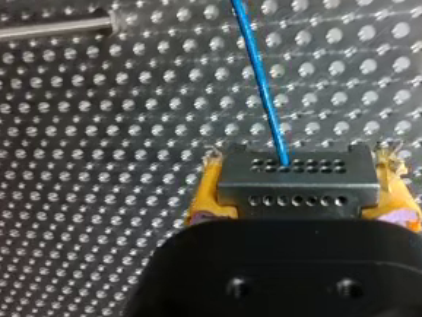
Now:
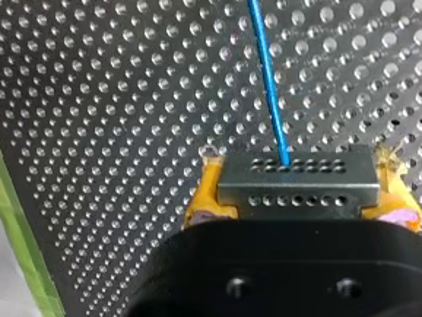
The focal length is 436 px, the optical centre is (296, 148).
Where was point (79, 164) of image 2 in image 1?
out of view
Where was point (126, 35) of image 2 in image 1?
out of view
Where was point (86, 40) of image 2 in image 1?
out of view
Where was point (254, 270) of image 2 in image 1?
on the gripper
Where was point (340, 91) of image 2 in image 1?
[140, 213]
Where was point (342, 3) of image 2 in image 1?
[131, 146]
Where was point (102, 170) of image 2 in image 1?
out of view
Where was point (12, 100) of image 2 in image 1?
out of view
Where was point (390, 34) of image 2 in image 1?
[170, 173]
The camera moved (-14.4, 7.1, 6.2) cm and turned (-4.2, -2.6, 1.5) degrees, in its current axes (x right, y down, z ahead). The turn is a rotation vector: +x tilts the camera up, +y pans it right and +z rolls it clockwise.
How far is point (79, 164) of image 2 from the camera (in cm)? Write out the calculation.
In image 1: out of view, so can't triangulate
Depth by eye ≈ 42.3 cm
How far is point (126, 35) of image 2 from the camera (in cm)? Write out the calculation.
In image 1: out of view, so can't triangulate
Depth by eye ≈ 34.7 cm
